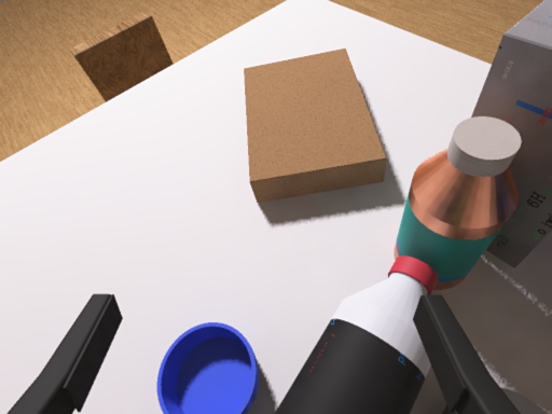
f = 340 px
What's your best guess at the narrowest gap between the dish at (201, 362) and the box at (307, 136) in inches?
approximately 5 inches
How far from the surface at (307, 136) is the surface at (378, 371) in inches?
approximately 9 inches
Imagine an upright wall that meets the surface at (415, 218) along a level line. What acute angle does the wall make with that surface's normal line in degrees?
approximately 90°
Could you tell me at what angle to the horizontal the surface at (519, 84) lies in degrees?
approximately 90°
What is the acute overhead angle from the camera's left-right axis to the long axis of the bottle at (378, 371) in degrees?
approximately 54°
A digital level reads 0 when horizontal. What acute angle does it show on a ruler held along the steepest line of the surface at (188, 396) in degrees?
approximately 0°
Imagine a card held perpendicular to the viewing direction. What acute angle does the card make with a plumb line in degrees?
approximately 54°
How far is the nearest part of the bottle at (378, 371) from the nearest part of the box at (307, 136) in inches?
approximately 4 inches
